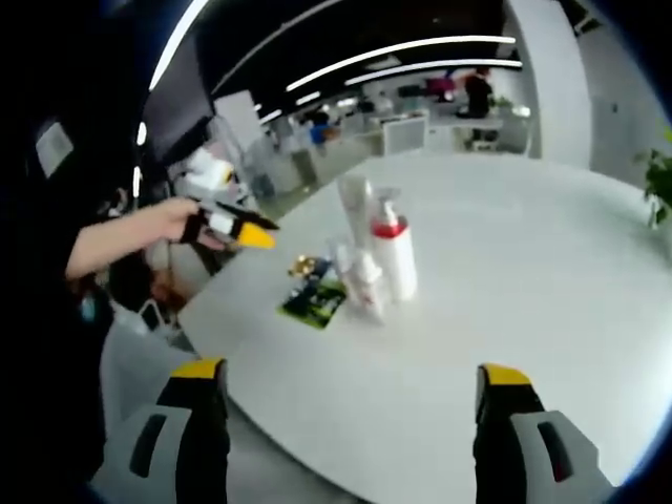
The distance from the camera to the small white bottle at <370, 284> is 258mm.
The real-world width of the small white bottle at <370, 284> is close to 33mm.
